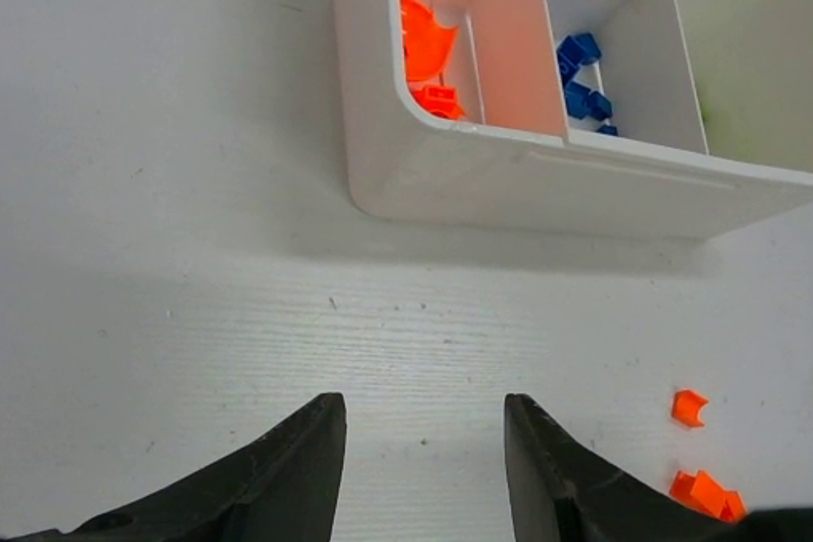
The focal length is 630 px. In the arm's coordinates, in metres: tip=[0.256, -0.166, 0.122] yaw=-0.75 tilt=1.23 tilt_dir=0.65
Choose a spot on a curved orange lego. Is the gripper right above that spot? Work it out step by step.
Curved orange lego: pixel (427, 40)
Spot straight below the gripper: (314, 460)
Offset right in the picture ≈ 0.038 m
Offset up in the picture ≈ 0.204 m
Picture right, in the arm's axes = (cos(yaw), sin(yaw)) = (cos(-0.75), sin(-0.75)) = (0.732, -0.682)
Picture up, in the arm's axes = (-sin(yaw), cos(yaw)) = (0.682, 0.732)
Move = offset right * picture right + offset up * picture up = 0.038 * (0.732, -0.682) + 0.204 * (0.682, 0.732) = (0.167, 0.123) m
New position = tip + move = (0.256, -0.166) + (0.167, 0.123) = (0.423, -0.043) m
Distance to move = sqrt(0.167^2 + 0.123^2) = 0.207 m
Lined up (within 0.02 m)? 0.207 >= 0.02, so no
